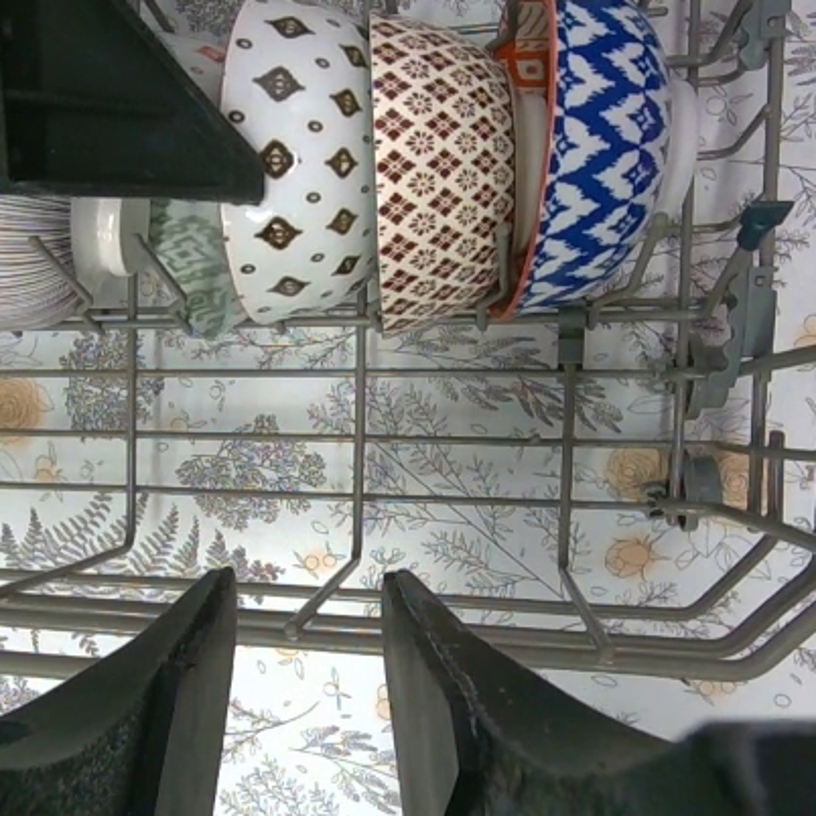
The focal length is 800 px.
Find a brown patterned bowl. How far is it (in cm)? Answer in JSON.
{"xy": [441, 96], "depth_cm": 24.6}
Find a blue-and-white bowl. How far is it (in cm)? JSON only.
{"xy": [614, 80], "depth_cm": 22.6}
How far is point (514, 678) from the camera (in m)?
0.087
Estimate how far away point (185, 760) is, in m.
0.090
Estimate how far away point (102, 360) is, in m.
0.413
